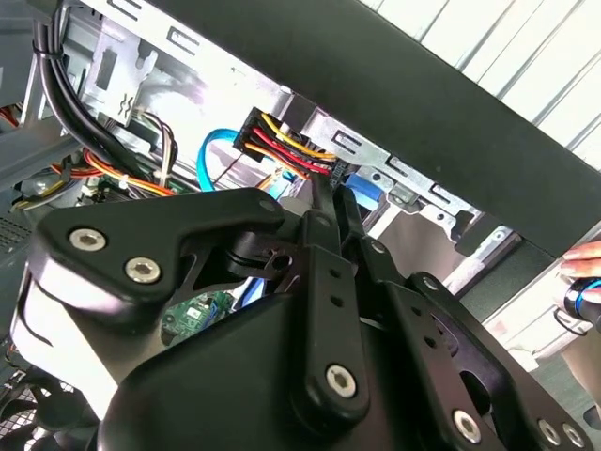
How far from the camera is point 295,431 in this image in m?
0.06

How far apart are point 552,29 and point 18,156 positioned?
36.8 centimetres

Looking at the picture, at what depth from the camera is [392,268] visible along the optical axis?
12.1 cm

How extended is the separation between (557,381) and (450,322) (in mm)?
2049

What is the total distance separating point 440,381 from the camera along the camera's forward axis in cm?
7.4

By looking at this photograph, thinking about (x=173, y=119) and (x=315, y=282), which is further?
(x=173, y=119)

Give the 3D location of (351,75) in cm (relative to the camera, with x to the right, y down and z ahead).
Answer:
(1.8, -5.1, 12.9)

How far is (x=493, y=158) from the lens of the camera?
13.8 cm

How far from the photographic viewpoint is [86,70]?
28.9 centimetres

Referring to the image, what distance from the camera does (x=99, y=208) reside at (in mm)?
80

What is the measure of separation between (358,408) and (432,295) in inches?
2.39

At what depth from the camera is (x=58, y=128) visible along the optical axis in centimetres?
24.7

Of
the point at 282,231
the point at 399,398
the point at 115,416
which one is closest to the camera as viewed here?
the point at 115,416

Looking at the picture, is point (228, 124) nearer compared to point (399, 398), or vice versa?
point (399, 398)

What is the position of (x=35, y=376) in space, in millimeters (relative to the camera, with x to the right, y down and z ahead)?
(-254, 147, 353)

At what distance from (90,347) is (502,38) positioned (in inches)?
12.54

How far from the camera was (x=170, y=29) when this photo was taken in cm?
12.8

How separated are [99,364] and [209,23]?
0.362ft

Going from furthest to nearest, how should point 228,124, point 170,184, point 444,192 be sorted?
point 170,184
point 228,124
point 444,192

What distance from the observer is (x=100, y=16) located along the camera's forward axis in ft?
0.89

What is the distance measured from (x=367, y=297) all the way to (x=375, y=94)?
0.233 ft

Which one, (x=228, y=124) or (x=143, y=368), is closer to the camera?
(x=143, y=368)

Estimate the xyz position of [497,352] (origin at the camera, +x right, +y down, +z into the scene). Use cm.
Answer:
(5.2, 3.4, 9.8)
